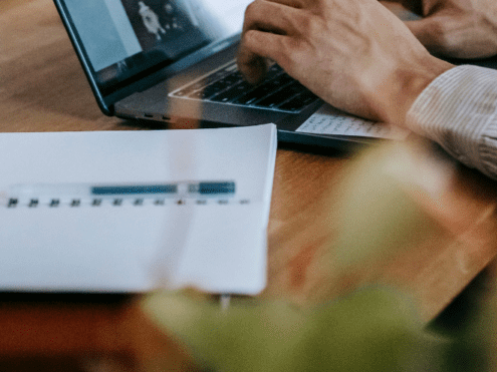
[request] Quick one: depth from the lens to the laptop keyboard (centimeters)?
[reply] 76.9 cm.
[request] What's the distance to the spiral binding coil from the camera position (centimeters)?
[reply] 60.5 cm.
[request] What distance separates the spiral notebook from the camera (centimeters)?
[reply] 58.4 cm.
